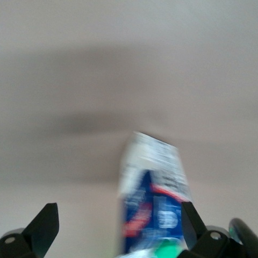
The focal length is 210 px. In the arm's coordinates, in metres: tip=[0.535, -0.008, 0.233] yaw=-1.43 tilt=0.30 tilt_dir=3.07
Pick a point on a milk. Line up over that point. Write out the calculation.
Milk: at (156, 199)
Spot straight below the gripper: (134, 113)
Error right in the image ≈ 0.035 m
Error up in the image ≈ -0.059 m
Image right, in the arm's axes = (cos(yaw), sin(yaw)) = (cos(-1.43), sin(-1.43)) = (0.140, -0.990)
Image up, in the arm's axes = (-sin(yaw), cos(yaw)) = (0.990, 0.140)
Move = error right · image right + error up · image up = 0.035 · (0.140, -0.990) + (-0.059) · (0.990, 0.140) = (-0.054, -0.043) m
Goal = tip + move = (0.535, -0.008) + (-0.054, -0.043) = (0.481, -0.051) m
Distance to move = √((-0.054)² + (-0.043)²) = 0.069 m
Already lined up (within 0.02 m)? 0.069 ≥ 0.02, so no
